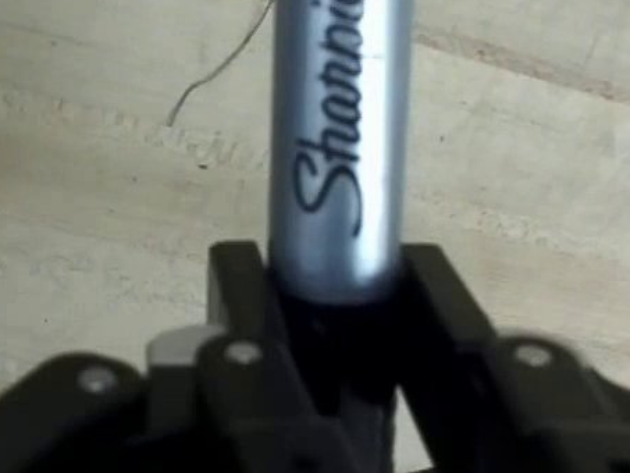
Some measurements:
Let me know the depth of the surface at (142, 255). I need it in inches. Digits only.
12.7
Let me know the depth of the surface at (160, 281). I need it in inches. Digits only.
13.0
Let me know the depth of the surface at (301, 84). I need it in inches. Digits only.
5.9
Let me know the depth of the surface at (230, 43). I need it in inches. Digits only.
11.1
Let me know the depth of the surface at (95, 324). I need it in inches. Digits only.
13.3
